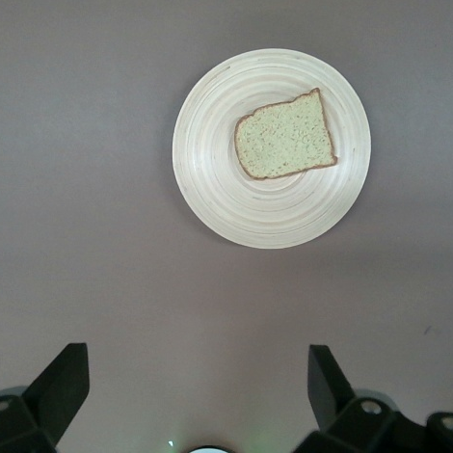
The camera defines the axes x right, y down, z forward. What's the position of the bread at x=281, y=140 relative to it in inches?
3.6, -5.2, 22.5

